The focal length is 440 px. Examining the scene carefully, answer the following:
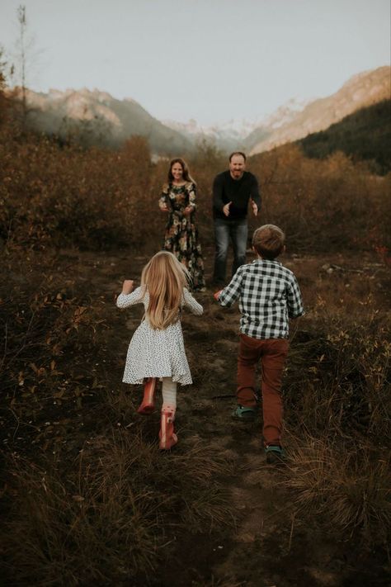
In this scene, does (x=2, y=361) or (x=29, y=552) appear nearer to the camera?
(x=29, y=552)

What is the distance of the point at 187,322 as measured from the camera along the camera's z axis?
5887 mm

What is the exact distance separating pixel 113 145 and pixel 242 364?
27673 millimetres

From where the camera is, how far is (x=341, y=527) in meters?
2.40

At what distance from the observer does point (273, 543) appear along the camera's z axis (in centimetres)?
232

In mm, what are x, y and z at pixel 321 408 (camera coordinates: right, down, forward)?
(1005, 916, 3541)

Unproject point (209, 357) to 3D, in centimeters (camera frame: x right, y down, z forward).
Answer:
(16, 70, 485)

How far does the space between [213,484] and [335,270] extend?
22.2 feet

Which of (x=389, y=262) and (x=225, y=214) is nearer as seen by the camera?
(x=225, y=214)

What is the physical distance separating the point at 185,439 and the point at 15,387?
147cm

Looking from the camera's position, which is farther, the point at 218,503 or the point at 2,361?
the point at 2,361

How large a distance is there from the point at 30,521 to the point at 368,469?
201 cm

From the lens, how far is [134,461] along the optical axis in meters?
2.84

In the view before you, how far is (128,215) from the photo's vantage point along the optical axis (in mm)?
9703

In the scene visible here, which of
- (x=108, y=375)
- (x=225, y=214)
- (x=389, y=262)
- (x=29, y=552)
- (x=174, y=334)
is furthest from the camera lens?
(x=389, y=262)

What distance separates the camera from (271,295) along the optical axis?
10.4 ft

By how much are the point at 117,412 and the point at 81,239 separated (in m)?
6.33

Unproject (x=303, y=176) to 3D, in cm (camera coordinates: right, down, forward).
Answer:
(357, -388, 1468)

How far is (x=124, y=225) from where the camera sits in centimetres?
973

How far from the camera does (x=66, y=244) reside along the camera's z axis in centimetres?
904

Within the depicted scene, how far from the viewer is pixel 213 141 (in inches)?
634

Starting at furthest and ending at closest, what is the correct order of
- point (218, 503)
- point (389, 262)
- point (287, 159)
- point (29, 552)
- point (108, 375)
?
point (287, 159)
point (389, 262)
point (108, 375)
point (218, 503)
point (29, 552)

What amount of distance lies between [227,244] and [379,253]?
17.7 ft
